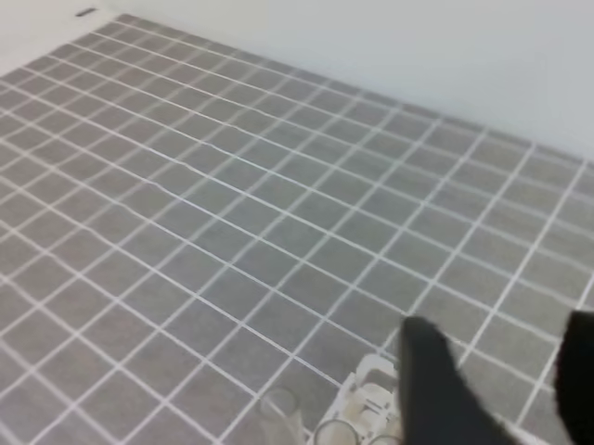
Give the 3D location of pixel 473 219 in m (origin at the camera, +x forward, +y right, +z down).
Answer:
(0.492, 0.162, -0.016)

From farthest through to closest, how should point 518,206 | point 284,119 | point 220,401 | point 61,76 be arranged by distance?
point 61,76 > point 284,119 > point 518,206 > point 220,401

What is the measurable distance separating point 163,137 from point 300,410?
35.8 cm

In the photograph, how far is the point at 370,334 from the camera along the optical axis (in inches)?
16.29

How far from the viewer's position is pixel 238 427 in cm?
36.9

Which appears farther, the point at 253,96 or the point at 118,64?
the point at 118,64

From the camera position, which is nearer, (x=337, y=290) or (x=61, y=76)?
(x=337, y=290)

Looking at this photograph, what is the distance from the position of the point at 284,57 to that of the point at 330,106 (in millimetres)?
132

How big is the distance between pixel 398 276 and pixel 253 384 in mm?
145

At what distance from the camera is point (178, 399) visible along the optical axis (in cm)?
38.7

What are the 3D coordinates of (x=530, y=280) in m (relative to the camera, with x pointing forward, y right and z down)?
(0.439, 0.188, 0.033)

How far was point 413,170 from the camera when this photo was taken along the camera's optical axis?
0.55 metres

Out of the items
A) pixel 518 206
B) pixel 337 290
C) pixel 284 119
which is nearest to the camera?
pixel 337 290

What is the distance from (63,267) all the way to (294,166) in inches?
9.21

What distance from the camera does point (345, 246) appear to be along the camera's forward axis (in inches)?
18.85

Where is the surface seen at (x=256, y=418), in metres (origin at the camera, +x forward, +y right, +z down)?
(0.373, -0.020, 0.119)

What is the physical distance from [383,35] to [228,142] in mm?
216

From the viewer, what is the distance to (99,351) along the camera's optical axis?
419 mm

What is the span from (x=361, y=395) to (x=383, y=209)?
0.19 metres

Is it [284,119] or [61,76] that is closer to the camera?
[284,119]

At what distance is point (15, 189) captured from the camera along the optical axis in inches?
22.26

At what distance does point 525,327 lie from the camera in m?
0.41

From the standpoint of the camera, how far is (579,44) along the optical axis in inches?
20.32
